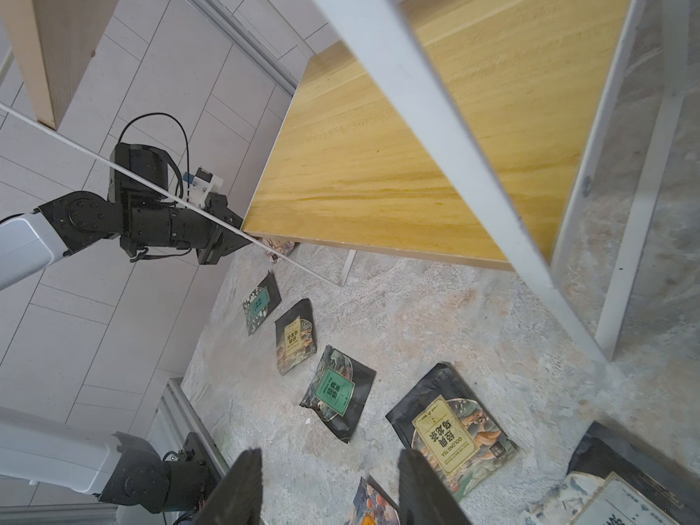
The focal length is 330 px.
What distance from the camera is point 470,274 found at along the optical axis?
13.05 inches

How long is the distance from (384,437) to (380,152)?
0.836 feet

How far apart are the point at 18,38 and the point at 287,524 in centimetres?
44.2

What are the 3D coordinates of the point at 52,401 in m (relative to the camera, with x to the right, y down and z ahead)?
(-0.606, 0.262, 0.609)

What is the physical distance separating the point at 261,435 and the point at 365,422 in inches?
7.64

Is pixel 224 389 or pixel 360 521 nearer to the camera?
pixel 360 521

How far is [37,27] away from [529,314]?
33.1 cm

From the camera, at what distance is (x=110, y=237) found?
0.423 metres

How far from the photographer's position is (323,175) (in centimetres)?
26.6

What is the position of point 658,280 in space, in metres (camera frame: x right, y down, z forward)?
(0.208, 0.012, 0.235)

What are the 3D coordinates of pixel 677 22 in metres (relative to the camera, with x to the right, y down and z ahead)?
(0.209, -0.143, 0.230)

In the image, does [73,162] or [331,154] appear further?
[73,162]

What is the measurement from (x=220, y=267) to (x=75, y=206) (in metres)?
0.402

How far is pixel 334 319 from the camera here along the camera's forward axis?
0.442 meters

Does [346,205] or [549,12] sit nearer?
[549,12]

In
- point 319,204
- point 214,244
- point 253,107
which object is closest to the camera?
point 319,204

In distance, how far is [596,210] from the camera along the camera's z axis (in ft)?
0.909

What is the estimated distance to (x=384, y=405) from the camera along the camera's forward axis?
34.0 cm

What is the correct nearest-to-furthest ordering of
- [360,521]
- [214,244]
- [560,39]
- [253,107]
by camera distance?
1. [560,39]
2. [360,521]
3. [214,244]
4. [253,107]

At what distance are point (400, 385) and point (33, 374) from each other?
0.720 metres

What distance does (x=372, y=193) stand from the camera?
0.217 meters

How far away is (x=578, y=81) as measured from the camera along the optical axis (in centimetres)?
15.0

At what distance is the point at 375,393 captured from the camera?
1.160ft
